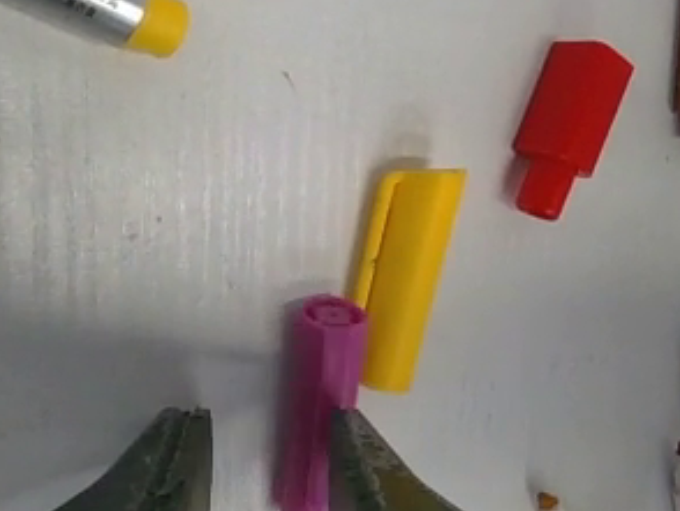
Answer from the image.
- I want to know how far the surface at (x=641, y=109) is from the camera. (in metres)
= 0.206
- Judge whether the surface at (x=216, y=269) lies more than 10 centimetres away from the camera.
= yes
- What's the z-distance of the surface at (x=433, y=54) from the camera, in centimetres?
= 16.8
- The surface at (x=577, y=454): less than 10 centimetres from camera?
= no
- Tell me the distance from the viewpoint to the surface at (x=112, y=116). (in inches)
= 5.3
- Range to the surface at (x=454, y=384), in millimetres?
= 186
